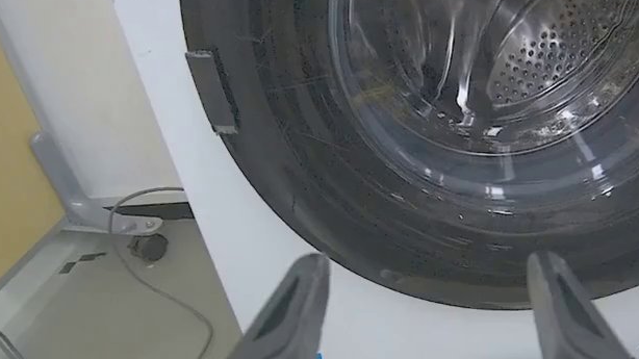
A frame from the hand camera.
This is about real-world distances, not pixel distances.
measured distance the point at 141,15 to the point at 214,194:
15.5 centimetres
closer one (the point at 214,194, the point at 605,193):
the point at 605,193
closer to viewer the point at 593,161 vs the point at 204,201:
the point at 593,161
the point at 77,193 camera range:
116.8 centimetres
